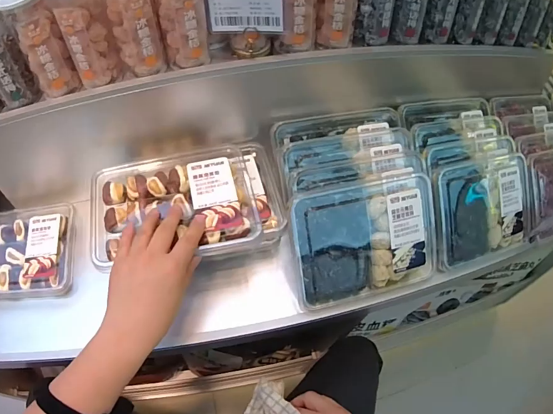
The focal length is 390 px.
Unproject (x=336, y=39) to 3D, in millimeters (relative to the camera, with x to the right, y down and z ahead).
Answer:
(89, -218, 477)

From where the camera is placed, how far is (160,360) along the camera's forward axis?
93.3 centimetres

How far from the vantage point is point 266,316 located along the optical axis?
63.0 centimetres

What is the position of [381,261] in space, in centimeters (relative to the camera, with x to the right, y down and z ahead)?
(14.5, 7.2, 50.9)

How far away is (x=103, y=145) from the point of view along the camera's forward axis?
1.876 ft

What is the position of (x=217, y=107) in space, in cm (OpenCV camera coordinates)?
(-8.7, -15.3, 57.6)

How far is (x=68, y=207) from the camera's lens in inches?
21.10

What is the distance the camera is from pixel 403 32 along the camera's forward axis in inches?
19.68

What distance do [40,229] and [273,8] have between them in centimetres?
45.9

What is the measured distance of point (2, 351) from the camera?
44.1cm

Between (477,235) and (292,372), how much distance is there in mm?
674

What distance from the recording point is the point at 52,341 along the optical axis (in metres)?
0.464

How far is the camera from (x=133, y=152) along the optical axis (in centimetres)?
56.8

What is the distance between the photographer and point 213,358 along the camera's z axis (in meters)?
0.860
